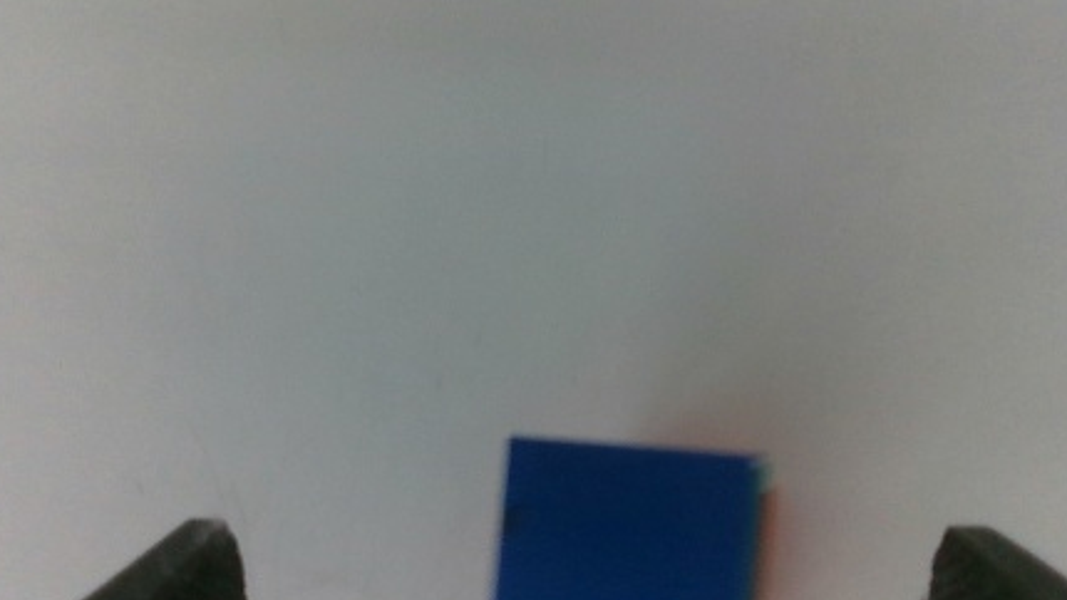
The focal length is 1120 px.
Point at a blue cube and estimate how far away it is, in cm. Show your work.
Pixel: (629, 536)
Edges: (499, 564), (751, 590)
Apparent size = sqrt((751 - 499)^2 + (590 - 564)^2) = 253 px
True size: about 4.8 cm
Depth = focal length * true size / apparent size = 1120 * 4.8 / 253 = 21.2 cm
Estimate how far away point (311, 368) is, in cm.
37.4
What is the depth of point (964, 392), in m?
0.338
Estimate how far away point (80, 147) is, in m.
0.405
